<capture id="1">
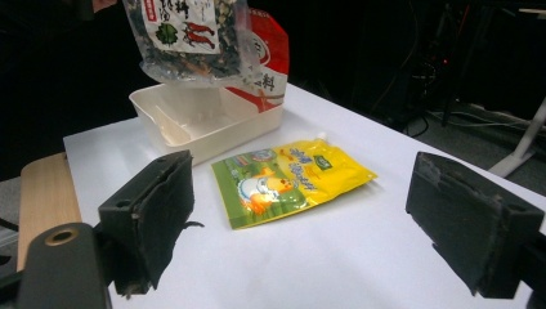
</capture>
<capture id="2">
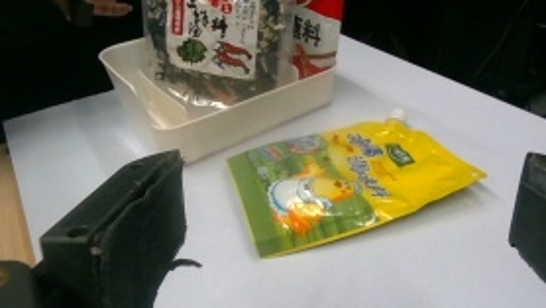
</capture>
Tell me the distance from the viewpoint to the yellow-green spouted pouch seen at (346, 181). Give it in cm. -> 36.1
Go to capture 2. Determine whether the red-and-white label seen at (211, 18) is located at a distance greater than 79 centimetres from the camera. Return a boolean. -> False
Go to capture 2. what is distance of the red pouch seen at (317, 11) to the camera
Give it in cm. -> 44.8
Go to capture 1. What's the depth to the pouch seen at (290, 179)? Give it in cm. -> 37.5
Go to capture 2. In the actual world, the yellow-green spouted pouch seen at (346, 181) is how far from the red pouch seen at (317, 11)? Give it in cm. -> 19.5
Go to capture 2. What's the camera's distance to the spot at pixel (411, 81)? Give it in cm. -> 54.4
